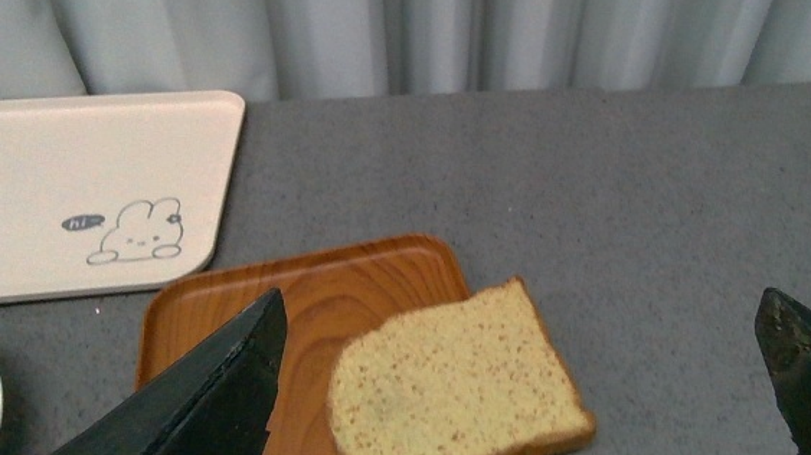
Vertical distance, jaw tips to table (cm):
25.8
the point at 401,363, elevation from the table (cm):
2.5
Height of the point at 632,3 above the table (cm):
10.6
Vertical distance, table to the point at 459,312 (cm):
3.2
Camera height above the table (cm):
33.7
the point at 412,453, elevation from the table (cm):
2.3
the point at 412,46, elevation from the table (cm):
5.1
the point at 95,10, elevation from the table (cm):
11.2
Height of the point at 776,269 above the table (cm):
0.0
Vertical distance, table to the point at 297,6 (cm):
10.6
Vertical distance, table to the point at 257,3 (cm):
11.2
